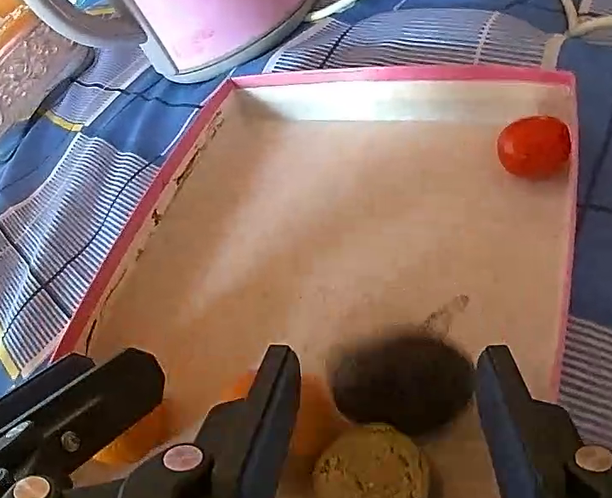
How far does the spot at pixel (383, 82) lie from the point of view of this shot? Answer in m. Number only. 0.237
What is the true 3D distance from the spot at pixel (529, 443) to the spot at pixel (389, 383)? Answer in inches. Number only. 3.9
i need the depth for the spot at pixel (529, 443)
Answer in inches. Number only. 3.1
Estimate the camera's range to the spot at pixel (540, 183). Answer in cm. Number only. 19.7
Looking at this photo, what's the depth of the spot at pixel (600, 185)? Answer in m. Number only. 0.190
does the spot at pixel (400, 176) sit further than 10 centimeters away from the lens yes
